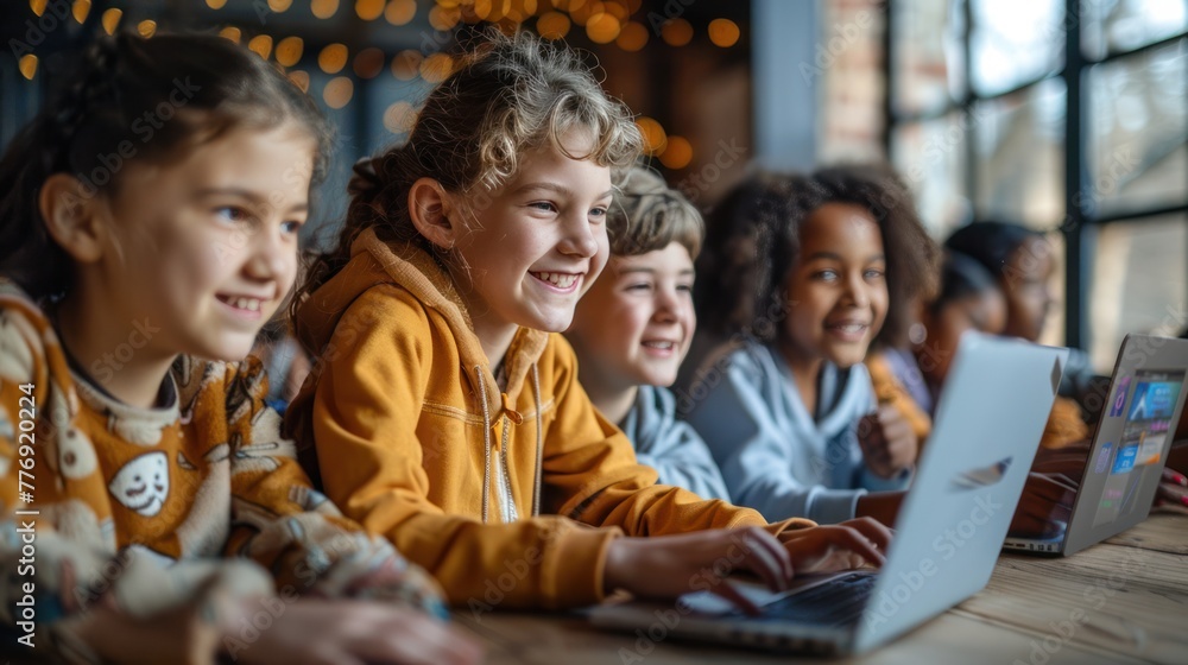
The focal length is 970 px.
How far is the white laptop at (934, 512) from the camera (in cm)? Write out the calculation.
Opposite edges: (676, 638), (1067, 353)
Actual size ~ 33.1 cm
Size in pixels = sqrt((1067 - 676)**2 + (638 - 353)**2) = 484 px
Distance = focal length * actual size / size in pixels = 970 * 33.1 / 484 = 66.3 cm
